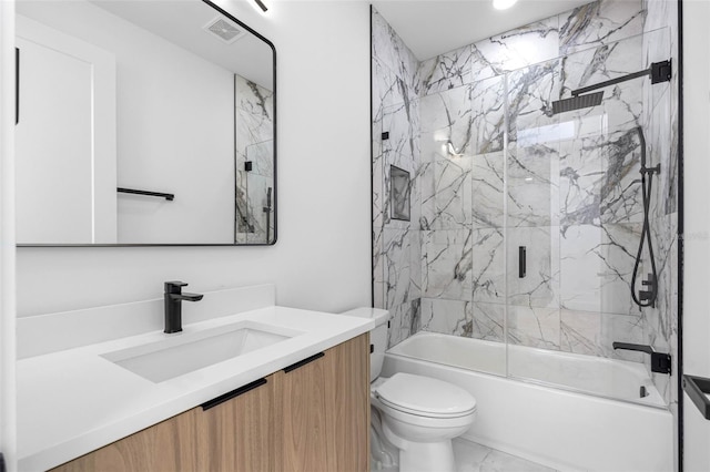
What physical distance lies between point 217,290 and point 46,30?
2.81 feet

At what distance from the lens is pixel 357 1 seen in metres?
2.20

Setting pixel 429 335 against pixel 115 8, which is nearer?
pixel 115 8

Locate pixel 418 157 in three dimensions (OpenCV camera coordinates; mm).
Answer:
(504, -619, 2773)

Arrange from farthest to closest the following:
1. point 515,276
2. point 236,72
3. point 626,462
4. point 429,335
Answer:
point 429,335 → point 515,276 → point 626,462 → point 236,72

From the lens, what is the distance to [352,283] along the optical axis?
208 cm

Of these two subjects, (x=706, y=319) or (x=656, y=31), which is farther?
(x=656, y=31)

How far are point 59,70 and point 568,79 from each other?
238 centimetres

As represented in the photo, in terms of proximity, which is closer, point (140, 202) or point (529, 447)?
point (140, 202)

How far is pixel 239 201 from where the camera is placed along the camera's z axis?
1.37m

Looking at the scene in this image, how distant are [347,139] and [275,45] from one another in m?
0.66

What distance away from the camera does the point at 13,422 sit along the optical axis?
0.32m

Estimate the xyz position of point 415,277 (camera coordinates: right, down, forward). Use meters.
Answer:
(0.47, 0.33, 2.75)

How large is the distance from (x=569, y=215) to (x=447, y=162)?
35.4 inches

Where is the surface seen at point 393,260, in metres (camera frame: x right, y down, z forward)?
(0.27, 0.18, 2.52)

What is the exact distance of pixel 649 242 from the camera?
6.02 feet

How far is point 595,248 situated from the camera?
2.01 metres

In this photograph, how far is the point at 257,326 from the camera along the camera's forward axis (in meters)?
1.21

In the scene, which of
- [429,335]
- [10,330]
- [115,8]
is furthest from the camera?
[429,335]

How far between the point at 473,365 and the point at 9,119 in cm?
252

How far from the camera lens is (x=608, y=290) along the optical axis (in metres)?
1.96

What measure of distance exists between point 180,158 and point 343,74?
1.20m

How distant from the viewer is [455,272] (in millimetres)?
2617
